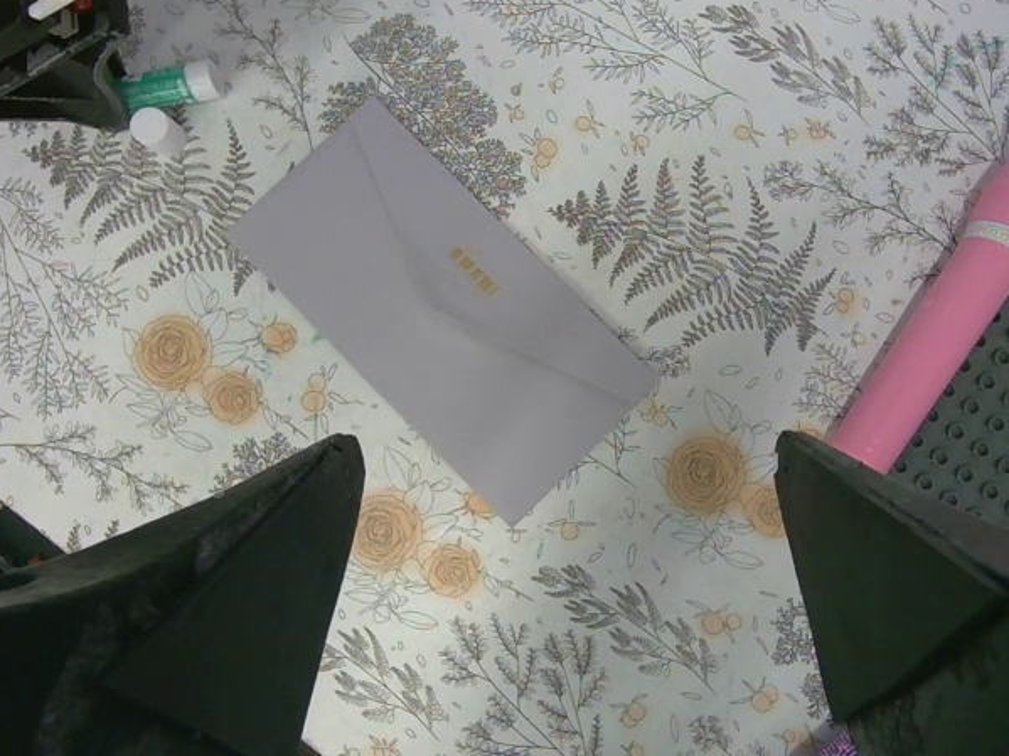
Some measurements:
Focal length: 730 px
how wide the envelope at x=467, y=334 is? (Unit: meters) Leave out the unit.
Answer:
0.109
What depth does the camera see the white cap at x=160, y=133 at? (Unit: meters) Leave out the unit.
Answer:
0.373
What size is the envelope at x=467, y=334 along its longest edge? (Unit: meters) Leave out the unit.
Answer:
0.219
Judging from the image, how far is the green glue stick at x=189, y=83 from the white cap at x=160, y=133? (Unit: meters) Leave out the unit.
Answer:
0.031
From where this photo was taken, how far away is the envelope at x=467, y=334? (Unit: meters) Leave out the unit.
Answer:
0.389
